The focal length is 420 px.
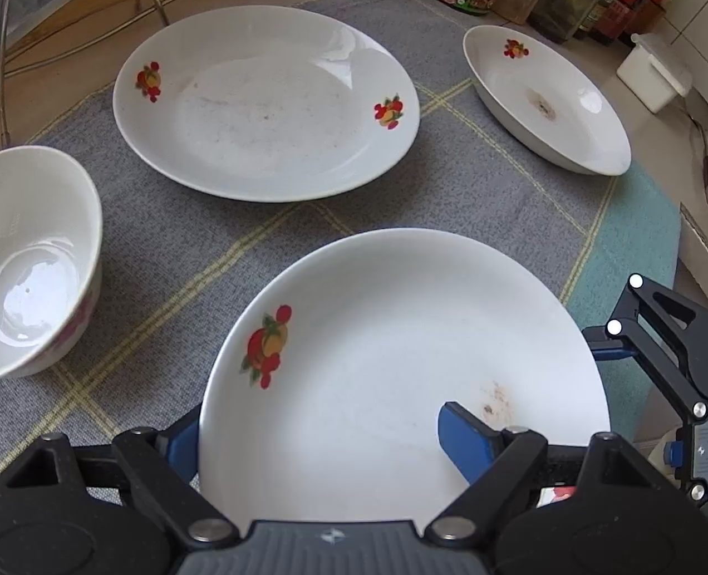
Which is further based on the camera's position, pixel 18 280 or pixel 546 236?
pixel 546 236

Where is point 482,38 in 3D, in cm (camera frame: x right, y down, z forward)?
(12.1, -23.0, 31.9)

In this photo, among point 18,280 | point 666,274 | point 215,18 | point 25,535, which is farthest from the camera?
point 666,274

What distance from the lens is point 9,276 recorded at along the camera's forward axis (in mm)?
156

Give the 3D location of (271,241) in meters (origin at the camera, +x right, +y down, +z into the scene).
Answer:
(-0.042, -0.024, 0.208)

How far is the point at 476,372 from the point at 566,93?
33.5 cm

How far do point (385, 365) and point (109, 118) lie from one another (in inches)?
8.75

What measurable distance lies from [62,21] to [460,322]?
29.4cm

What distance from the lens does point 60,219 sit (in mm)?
160

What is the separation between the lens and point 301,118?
0.243m

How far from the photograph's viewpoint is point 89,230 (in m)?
0.150

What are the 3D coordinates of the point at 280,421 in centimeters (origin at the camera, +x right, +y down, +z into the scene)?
(-2.6, 4.9, 14.4)

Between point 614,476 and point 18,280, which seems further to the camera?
point 18,280

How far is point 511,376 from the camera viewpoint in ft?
0.584

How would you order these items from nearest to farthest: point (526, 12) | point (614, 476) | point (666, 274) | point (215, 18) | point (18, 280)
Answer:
point (614, 476) < point (18, 280) < point (215, 18) < point (666, 274) < point (526, 12)

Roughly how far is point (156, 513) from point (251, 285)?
142mm

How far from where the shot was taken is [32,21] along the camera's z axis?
15.3 centimetres

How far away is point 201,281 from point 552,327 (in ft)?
0.543

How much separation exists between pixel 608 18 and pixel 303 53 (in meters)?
0.557

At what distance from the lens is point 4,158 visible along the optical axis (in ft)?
0.438

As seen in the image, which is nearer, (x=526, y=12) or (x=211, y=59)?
(x=211, y=59)

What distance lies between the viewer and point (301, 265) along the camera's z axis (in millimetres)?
145

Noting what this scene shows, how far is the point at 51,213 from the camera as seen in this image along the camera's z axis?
0.158 m
